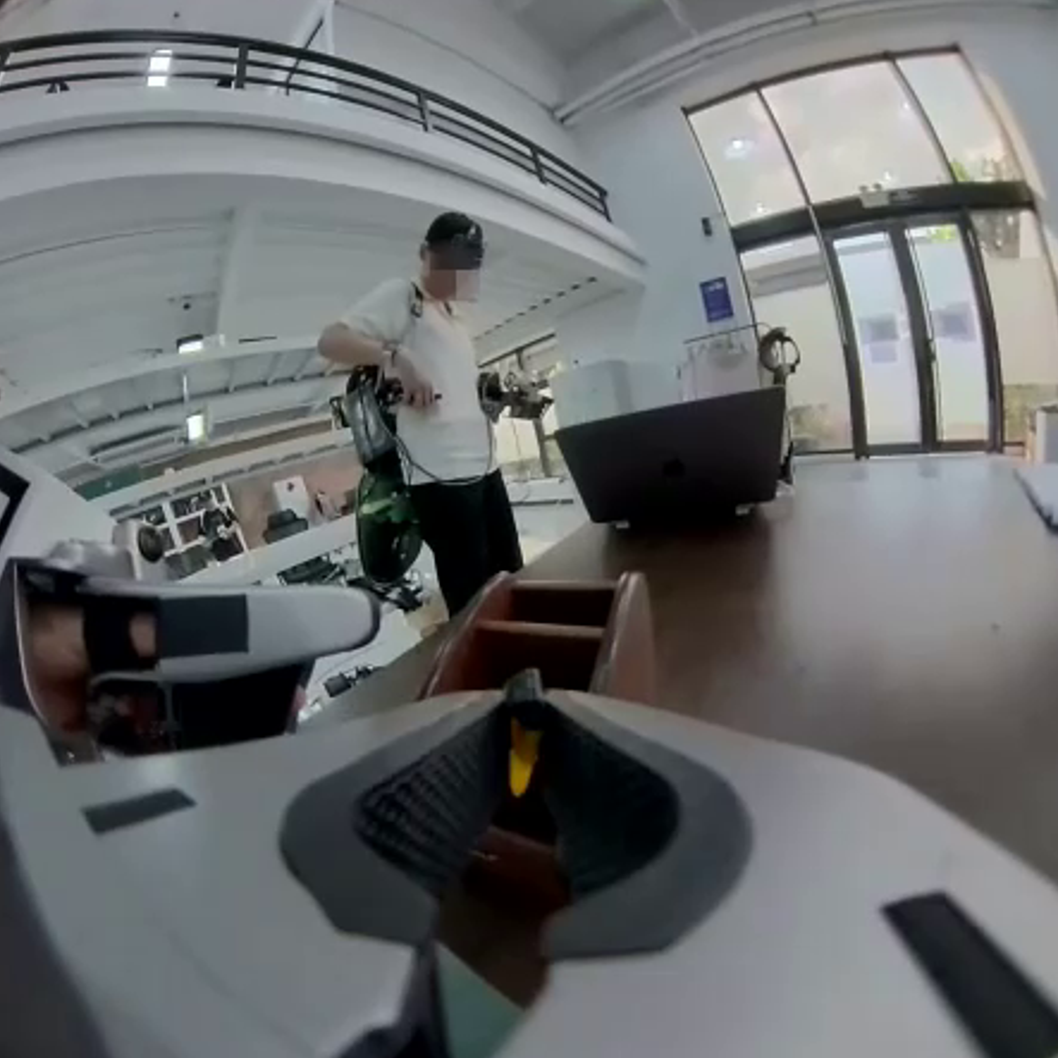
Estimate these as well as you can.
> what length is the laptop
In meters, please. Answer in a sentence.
It measures roughly 0.294 meters.
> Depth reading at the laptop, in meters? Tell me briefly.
0.458 meters, roughly.
